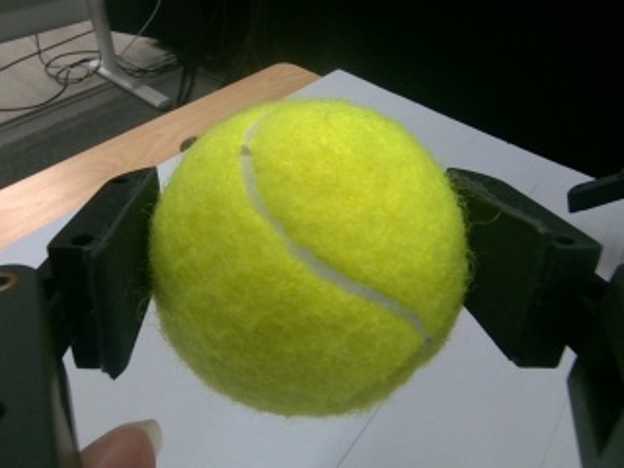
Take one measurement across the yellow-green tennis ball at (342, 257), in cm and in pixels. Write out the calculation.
Actual size ≈ 6.6 cm
Edges: (151, 257), (465, 257)
Size in pixels = 465 - 151 = 314 px
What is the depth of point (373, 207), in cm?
7.6
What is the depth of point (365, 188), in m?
0.077
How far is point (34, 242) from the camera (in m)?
0.354
